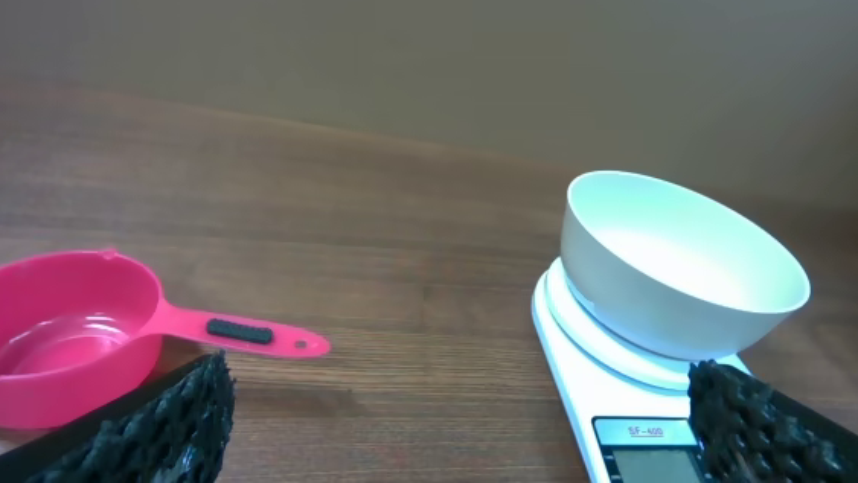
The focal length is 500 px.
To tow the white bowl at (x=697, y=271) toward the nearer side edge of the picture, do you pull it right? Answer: Yes.
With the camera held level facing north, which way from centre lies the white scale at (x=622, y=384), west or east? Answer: East.
